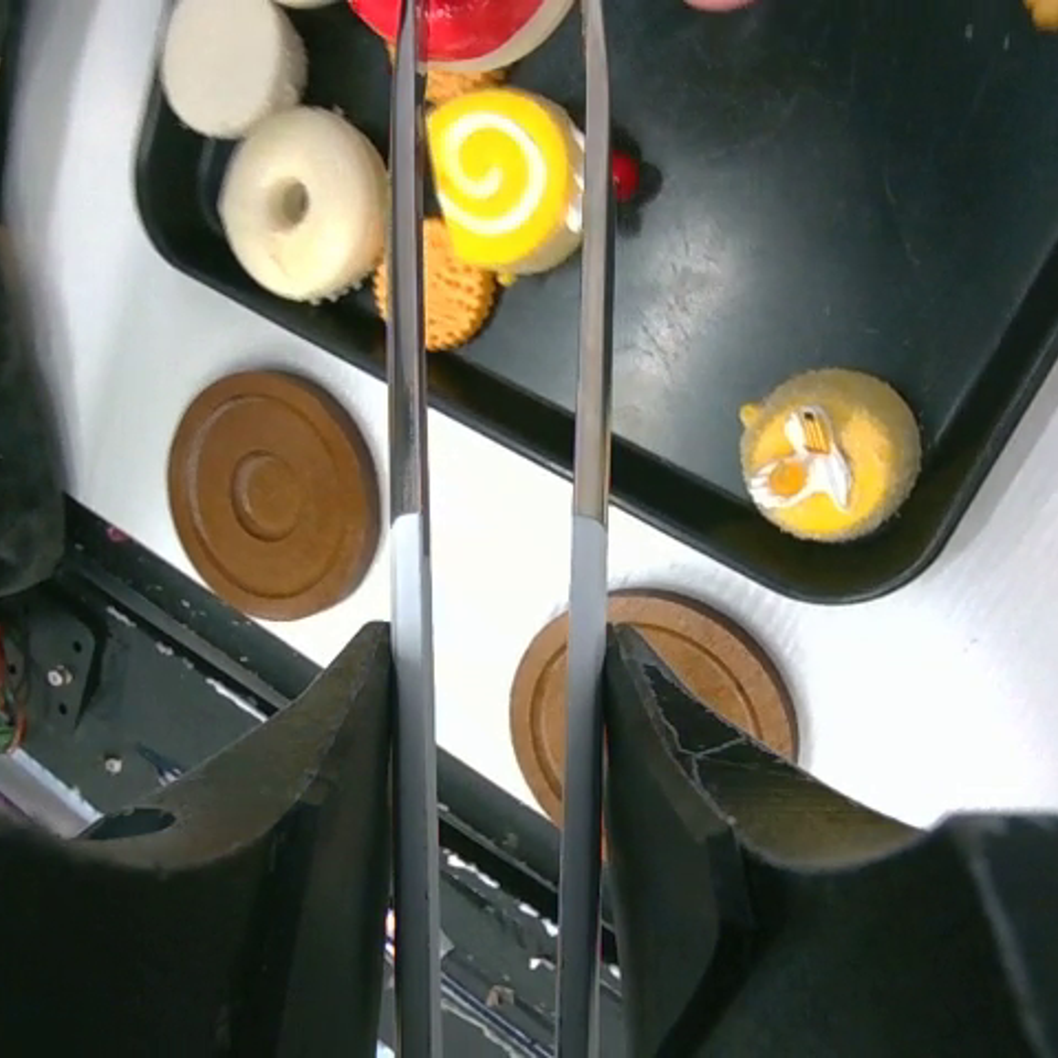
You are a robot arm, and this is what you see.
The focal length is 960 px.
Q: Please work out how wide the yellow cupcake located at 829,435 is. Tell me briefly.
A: 53 millimeters wide.
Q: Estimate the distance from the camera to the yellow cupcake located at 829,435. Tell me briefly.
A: Its depth is about 282 millimeters.
